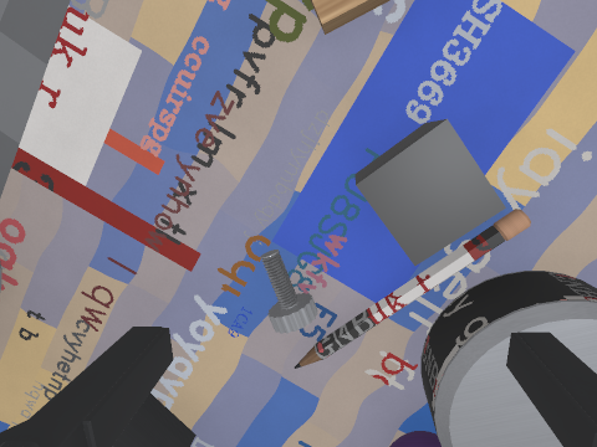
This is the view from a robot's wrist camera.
How much is the distance from the bolt @ (x=290, y=304) to the pencil @ (x=419, y=284) in millimetres? Leave out the unit. 52
Guess how far the can @ (x=573, y=316) is from the lens. Give it in millimetres. Leave out the unit. 105
Where along the depth axis is the pencil @ (x=419, y=284), counting from the camera in millimetres? Leave out the unit. 137
Depth check: which is nearer the camera, the cube @ (x=428, y=190) or the bolt @ (x=290, y=304)? cube
Is the spot at pixel (x=332, y=10) in front of the spot at pixel (x=162, y=417), as seen from the camera? Write 1 for yes and 0 for no. 1
Compare the depth of the spot at pixel (x=75, y=329) and the spot at pixel (x=352, y=39). Which is farther? spot at pixel (x=75, y=329)
